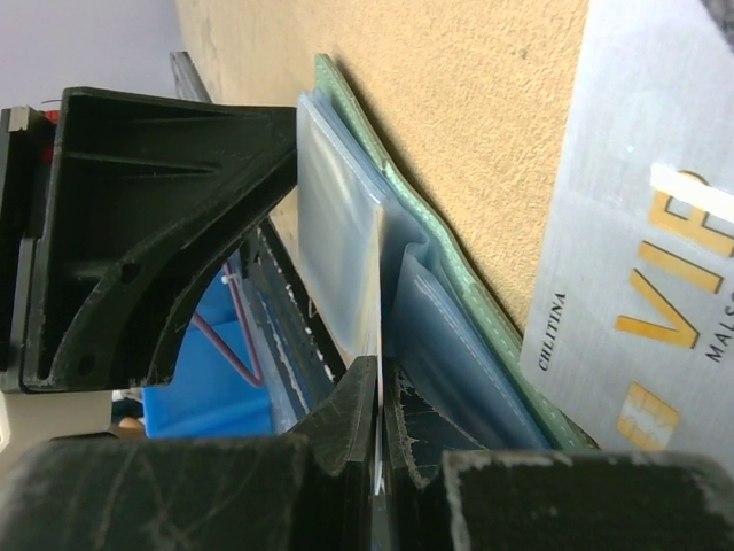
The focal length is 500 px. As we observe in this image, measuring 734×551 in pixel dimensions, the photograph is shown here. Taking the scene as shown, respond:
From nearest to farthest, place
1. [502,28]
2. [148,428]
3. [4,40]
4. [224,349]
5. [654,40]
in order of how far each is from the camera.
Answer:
1. [654,40]
2. [502,28]
3. [224,349]
4. [148,428]
5. [4,40]

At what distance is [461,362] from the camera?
0.391 ft

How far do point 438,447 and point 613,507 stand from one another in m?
0.051

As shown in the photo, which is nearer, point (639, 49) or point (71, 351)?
point (639, 49)

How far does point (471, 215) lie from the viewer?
11.5 centimetres

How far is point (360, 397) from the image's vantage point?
0.338 feet

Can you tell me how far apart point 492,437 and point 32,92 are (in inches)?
28.72

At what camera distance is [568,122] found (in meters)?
0.082

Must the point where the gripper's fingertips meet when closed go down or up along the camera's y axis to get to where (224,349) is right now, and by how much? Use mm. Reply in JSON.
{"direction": "down", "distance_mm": 29}

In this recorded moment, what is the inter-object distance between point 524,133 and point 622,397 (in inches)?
1.98

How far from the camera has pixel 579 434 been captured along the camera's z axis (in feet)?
0.317

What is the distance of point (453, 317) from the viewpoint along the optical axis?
0.389 ft

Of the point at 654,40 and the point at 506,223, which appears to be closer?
the point at 654,40

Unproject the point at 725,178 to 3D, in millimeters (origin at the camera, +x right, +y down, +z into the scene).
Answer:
(45, -12, 60)

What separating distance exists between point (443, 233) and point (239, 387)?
435 mm

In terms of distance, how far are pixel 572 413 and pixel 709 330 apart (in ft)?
0.119

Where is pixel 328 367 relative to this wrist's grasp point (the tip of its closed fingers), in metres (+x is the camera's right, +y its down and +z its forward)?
(-0.025, 0.022, 0.123)

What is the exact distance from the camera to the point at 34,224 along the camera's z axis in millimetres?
174

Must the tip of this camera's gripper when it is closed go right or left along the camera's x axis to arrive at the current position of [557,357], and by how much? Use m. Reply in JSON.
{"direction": "right", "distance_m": 0.034}

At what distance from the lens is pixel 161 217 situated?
17.9 centimetres

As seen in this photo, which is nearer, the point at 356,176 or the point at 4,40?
the point at 356,176

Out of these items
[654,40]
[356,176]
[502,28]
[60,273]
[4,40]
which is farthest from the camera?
[4,40]

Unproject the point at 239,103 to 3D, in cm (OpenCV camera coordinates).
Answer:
(-8.8, -11.9, 34.9)

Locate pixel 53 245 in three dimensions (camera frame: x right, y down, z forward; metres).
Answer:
(-0.102, -0.010, 0.165)

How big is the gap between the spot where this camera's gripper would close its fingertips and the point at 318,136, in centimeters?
7.7

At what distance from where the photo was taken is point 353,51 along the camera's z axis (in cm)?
15.5

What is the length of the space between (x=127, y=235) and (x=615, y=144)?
160 millimetres
